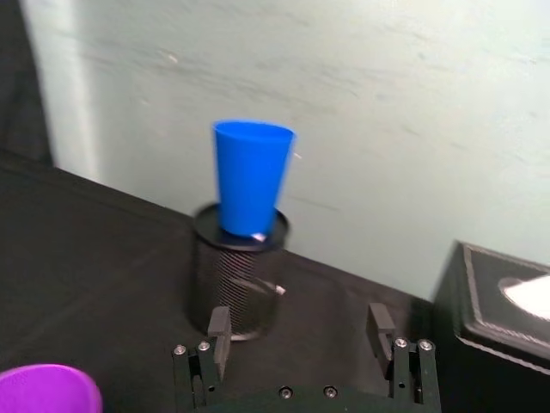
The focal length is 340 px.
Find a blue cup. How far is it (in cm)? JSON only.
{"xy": [253, 148], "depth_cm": 23.3}
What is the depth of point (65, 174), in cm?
56.3
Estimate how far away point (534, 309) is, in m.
0.237
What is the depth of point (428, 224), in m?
0.608
